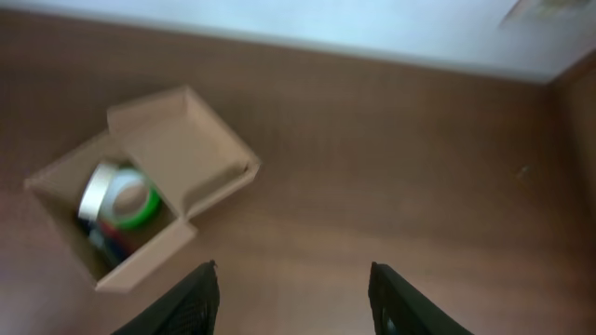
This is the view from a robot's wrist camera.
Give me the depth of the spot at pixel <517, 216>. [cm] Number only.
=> 55.6
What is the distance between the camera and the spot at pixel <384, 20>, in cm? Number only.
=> 63.2
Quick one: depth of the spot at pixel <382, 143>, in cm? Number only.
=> 58.8
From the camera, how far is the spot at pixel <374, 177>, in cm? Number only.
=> 56.2
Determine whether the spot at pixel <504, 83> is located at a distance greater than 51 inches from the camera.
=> no
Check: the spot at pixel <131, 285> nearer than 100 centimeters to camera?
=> yes
